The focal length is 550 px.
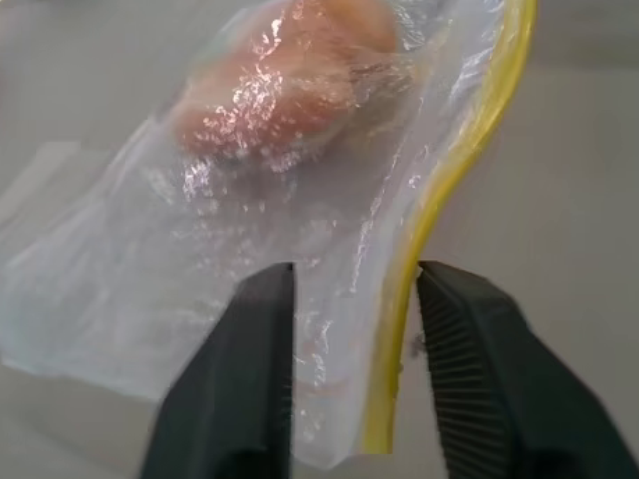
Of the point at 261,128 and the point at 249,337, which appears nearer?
the point at 249,337

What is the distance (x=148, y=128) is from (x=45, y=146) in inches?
4.17

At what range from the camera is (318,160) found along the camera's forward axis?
0.191 metres

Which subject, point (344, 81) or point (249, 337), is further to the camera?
point (344, 81)

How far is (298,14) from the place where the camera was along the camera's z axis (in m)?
0.206

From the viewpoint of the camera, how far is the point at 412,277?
0.312 feet

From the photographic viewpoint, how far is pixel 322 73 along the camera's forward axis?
195 mm

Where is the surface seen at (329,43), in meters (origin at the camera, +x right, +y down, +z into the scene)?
(0.004, -0.072, 0.201)

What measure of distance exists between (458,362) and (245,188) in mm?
129

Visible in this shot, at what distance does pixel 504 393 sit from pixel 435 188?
0.048 m

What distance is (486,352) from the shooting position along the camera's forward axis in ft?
0.224

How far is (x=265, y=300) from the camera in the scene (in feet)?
0.251

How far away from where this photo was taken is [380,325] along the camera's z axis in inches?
3.67

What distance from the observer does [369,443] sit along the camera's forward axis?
0.317ft

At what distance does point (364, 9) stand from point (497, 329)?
171mm

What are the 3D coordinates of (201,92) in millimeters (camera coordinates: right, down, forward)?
(-45, -56, 207)

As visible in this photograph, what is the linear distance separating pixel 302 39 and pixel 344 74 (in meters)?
0.021

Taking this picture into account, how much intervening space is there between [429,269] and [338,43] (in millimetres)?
134

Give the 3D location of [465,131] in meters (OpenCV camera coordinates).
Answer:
(0.028, -0.021, 0.108)

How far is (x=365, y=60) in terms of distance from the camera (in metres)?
0.202
